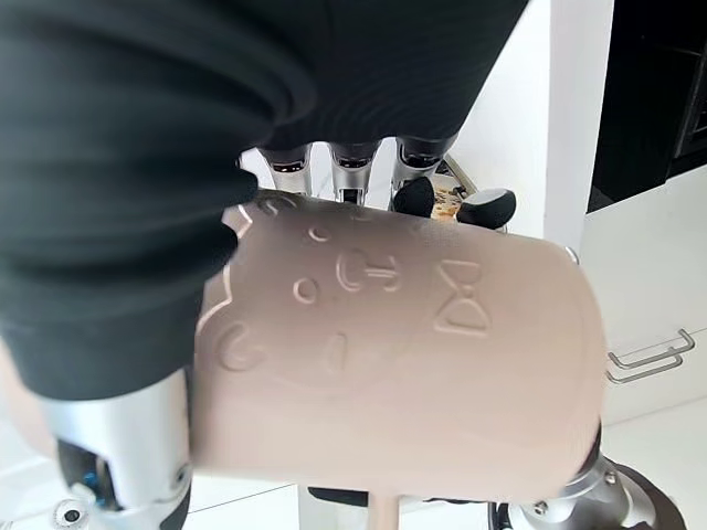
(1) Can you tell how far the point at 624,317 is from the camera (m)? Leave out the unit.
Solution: 0.533
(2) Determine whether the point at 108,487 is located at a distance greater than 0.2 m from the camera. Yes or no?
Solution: No
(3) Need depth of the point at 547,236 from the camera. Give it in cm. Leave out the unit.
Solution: 34.4
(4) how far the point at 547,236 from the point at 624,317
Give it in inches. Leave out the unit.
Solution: 12.4
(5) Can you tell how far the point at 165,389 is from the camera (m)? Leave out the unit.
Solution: 0.063
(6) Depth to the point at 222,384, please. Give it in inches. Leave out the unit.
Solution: 3.1
